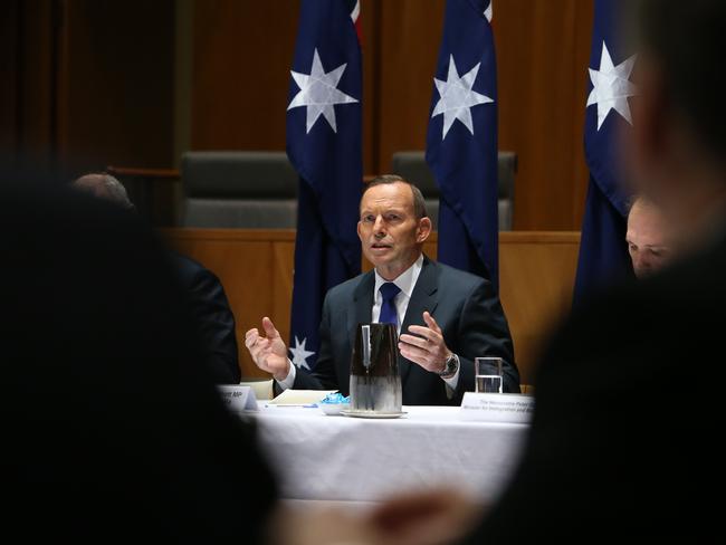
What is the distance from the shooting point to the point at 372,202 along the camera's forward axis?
9.52 m

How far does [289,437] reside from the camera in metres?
5.95

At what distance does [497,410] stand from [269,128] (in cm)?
1252

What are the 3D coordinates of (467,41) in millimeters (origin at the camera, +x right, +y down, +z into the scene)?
(488, -1078, 11281)

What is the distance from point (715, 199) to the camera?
5.95ft

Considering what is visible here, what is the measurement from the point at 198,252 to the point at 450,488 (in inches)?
414

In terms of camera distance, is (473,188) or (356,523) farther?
(473,188)

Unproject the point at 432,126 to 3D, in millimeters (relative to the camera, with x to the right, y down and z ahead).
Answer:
(330, -690, 11422)

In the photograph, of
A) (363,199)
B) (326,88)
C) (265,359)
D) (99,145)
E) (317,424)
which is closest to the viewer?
(317,424)

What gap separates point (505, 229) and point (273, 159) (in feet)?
5.75

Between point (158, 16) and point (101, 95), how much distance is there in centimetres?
156

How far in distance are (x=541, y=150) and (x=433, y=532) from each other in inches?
596

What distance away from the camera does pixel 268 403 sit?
6.98m

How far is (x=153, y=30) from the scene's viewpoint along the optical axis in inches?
744

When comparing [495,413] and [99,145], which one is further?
[99,145]

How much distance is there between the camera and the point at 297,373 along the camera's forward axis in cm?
819

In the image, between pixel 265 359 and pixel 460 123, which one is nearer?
pixel 265 359

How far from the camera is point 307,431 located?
19.4 feet

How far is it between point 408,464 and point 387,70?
1209 cm

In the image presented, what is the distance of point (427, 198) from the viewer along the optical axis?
531 inches

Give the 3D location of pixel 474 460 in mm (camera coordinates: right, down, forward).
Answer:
(263, 446, 5719)

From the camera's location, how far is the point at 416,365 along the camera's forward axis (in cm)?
851

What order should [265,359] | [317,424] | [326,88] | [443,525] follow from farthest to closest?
[326,88] > [265,359] > [317,424] > [443,525]
